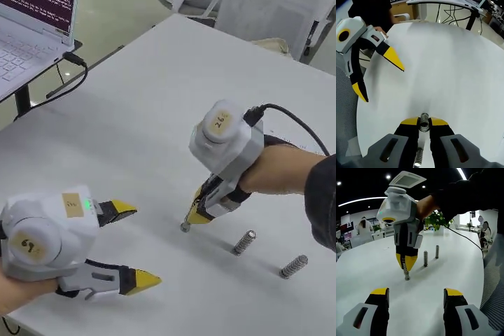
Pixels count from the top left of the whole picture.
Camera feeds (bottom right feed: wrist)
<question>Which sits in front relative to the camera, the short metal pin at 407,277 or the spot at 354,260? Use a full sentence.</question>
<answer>In this photo, of the short metal pin at 407,277 and the spot at 354,260, the one closer to the camera is the short metal pin at 407,277.</answer>
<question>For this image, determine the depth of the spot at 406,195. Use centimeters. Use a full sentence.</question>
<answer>From the lens, the spot at 406,195 is about 11.7 cm away.</answer>
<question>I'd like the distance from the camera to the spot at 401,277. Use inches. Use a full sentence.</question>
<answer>In camera coordinates, the spot at 401,277 has a depth of 8.7 in.</answer>
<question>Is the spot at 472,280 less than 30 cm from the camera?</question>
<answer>yes</answer>
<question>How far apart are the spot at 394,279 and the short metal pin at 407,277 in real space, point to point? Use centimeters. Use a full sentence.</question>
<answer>The short metal pin at 407,277 lies at a distance from the spot at 394,279 of about 4.6 cm.</answer>
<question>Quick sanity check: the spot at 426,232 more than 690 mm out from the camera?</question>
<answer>yes</answer>
